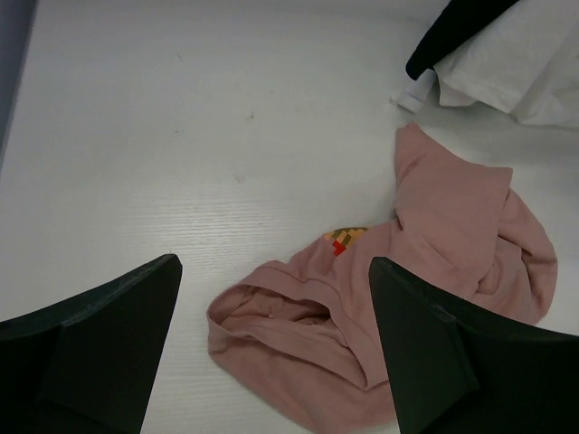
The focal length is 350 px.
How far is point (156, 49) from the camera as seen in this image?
47.3cm

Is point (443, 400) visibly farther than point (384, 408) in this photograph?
No

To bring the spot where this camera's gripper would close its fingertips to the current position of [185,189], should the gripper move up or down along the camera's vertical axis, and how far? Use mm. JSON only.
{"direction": "up", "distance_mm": 56}

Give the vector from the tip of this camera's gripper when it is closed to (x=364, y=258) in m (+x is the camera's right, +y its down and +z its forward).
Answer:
(0.086, 0.019, 0.215)

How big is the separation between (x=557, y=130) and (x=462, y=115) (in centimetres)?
13.5

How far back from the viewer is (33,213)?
1.272 ft

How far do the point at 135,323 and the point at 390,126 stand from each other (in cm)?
43.0

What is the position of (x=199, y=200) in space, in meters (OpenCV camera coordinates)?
(-0.099, -0.026, 0.409)

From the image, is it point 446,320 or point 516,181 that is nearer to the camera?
point 446,320

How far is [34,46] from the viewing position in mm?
460

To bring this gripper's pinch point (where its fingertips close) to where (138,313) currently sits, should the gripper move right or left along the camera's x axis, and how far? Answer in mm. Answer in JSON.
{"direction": "left", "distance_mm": 40}

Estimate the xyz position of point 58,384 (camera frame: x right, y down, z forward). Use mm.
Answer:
(-47, 33, 72)

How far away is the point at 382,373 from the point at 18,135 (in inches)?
19.16

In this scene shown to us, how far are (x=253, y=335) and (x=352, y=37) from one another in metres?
0.434

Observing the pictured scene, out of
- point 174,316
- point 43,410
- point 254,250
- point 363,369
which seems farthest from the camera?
point 254,250

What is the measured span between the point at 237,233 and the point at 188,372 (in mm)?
152

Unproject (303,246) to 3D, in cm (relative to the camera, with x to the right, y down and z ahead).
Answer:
(2.0, 2.7, 40.1)

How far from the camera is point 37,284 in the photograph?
0.365 meters

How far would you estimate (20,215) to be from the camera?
38.6 cm

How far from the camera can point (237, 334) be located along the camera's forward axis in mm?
328

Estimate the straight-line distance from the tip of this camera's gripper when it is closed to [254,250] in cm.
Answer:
24.7

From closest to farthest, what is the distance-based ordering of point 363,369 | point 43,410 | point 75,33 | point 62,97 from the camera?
point 43,410 → point 363,369 → point 62,97 → point 75,33

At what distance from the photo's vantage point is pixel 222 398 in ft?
1.129

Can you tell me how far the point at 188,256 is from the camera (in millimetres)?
387

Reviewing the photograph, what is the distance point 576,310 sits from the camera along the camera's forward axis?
0.402 metres

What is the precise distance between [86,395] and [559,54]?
46.1cm
